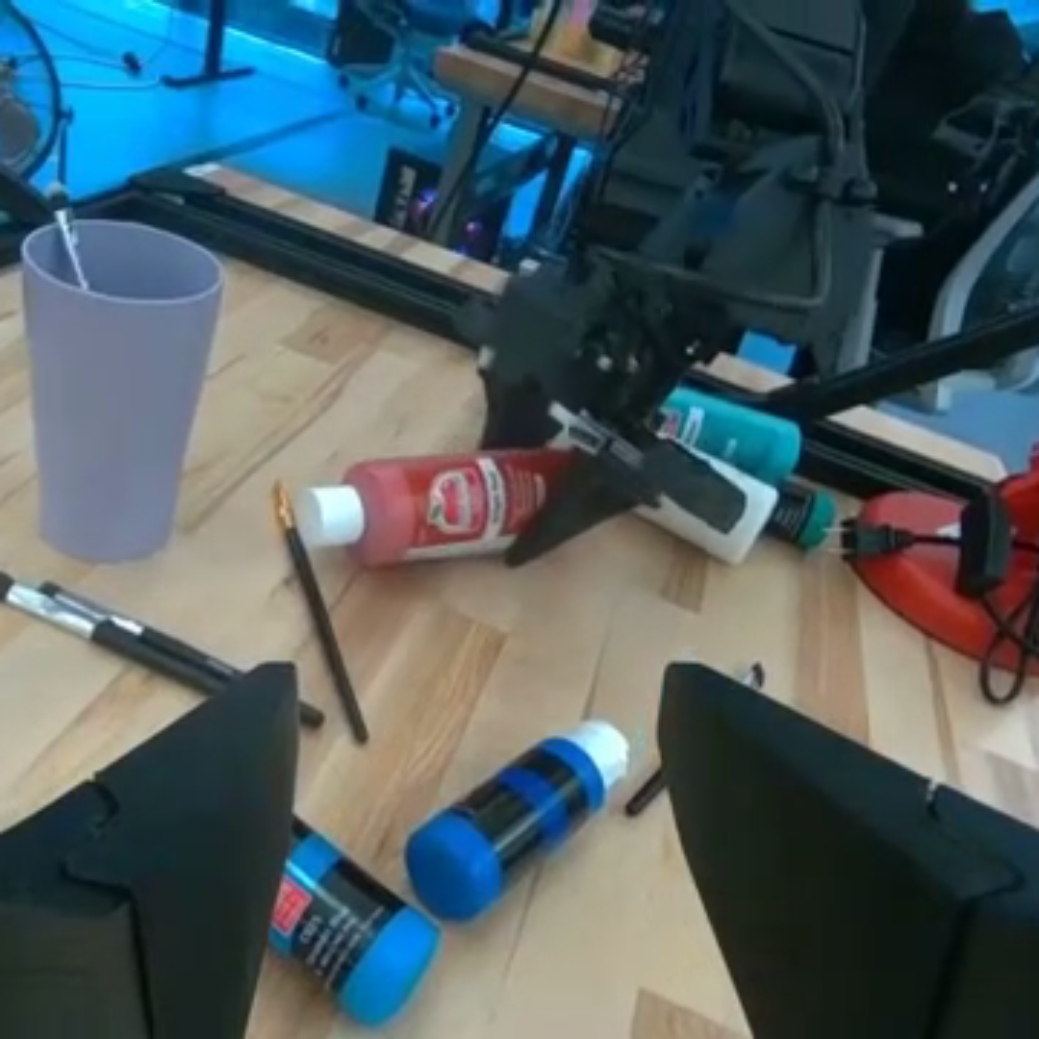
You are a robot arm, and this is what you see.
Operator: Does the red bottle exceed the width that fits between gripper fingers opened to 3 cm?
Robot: Yes
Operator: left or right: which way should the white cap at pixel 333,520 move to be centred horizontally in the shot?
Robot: Right
